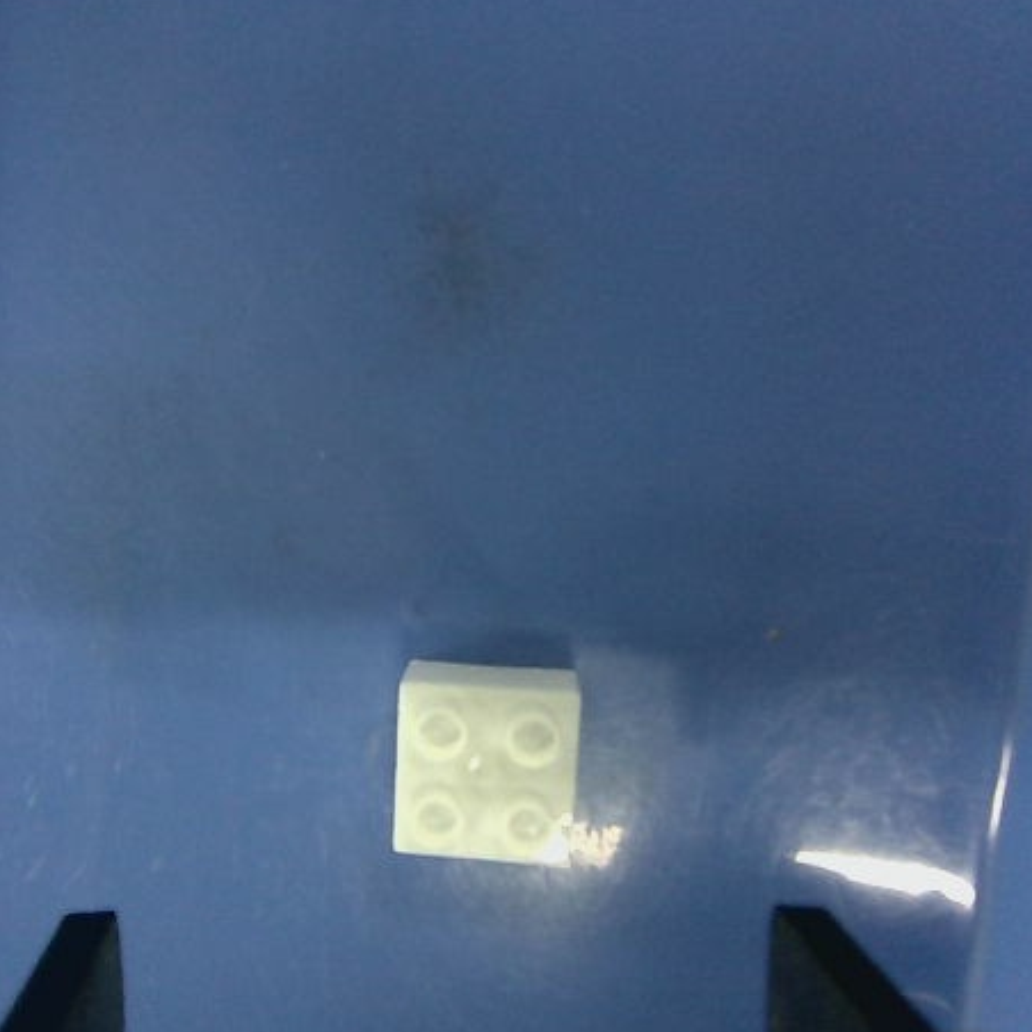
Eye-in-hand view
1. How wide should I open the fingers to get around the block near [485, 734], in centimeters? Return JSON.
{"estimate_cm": 3.2}
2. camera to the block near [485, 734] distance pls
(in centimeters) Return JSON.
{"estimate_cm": 19.3}
